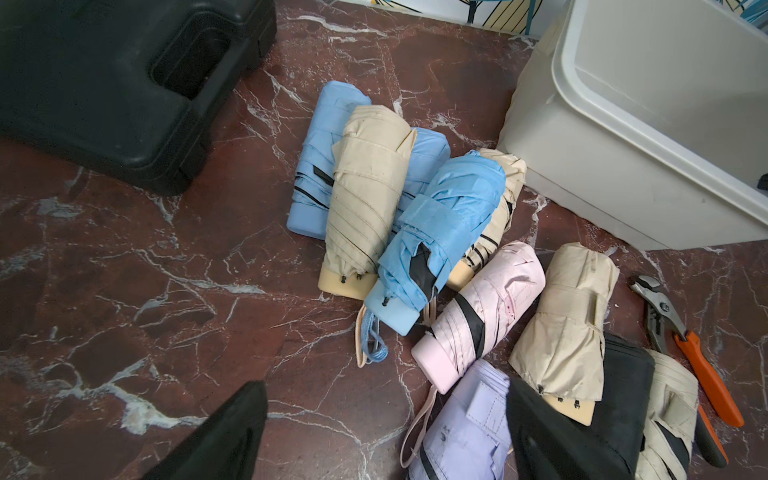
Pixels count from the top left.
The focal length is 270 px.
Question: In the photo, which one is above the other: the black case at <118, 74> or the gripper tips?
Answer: The black case at <118, 74>.

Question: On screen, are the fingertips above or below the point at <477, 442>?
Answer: Above.

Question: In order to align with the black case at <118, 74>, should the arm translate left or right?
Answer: Left.

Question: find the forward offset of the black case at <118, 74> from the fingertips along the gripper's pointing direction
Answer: About 18.2 cm.

